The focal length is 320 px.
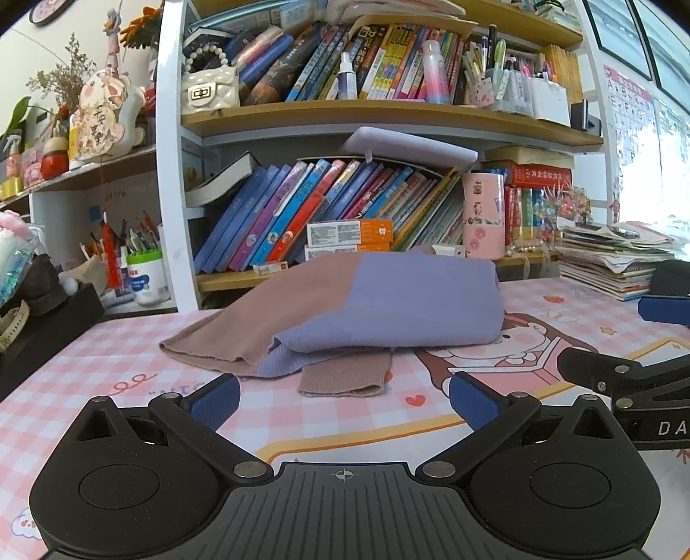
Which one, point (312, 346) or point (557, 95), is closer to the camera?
point (312, 346)

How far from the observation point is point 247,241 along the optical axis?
1.834 feet

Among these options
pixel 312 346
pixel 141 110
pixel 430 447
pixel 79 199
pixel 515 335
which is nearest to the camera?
pixel 430 447

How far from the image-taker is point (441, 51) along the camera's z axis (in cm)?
47.3

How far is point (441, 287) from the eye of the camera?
38.7cm

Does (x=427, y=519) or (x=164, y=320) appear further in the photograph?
(x=164, y=320)

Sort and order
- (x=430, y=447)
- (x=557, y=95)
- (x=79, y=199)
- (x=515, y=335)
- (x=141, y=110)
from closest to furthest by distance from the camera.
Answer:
(x=430, y=447), (x=515, y=335), (x=141, y=110), (x=557, y=95), (x=79, y=199)

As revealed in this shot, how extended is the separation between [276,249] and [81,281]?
0.416m

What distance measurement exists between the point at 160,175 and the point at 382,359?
43.2cm

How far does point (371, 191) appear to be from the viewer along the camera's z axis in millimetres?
566

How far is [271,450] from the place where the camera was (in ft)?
0.649

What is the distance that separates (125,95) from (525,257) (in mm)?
786

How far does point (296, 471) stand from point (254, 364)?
25.5 centimetres

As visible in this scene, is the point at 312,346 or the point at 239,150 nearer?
the point at 312,346

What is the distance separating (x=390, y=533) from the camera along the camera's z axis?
43mm

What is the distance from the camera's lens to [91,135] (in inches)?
14.85

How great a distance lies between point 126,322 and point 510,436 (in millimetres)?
565

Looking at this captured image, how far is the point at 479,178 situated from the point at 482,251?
13.5cm

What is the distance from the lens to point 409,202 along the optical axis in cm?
58.4

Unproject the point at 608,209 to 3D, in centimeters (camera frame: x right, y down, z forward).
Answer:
(63.1, -21.2, 56.0)

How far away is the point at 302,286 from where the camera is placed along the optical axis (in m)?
0.425

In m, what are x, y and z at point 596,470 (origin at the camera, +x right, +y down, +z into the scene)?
(0.054, 0.038, 0.046)

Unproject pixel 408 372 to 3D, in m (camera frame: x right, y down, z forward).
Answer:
(0.058, 0.070, 0.289)
